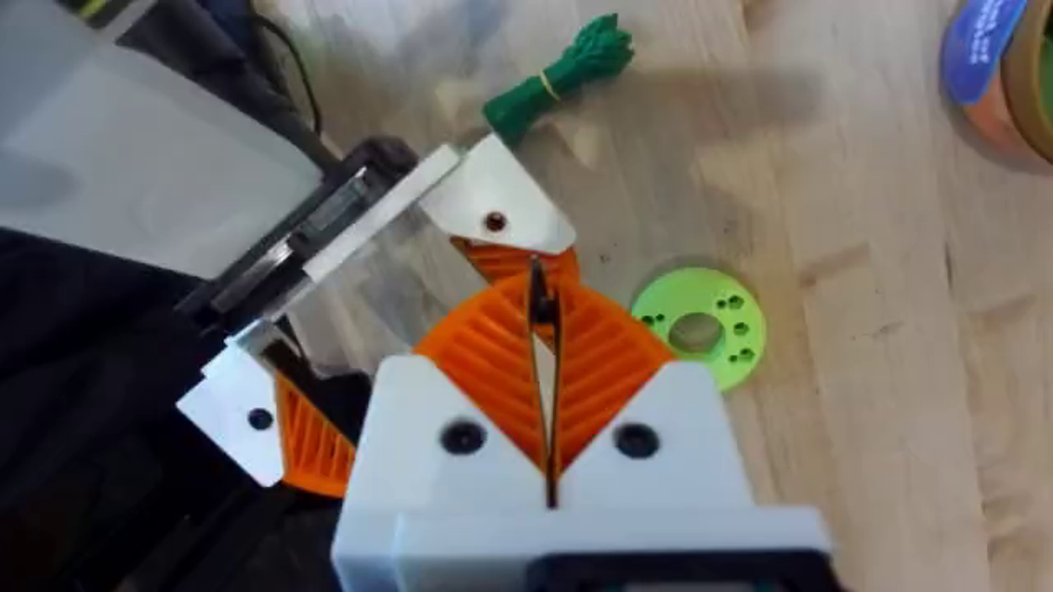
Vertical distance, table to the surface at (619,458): 12.1 inches
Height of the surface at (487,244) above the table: 6.7 inches
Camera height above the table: 15.8 inches
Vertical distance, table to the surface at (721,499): 12.4 inches
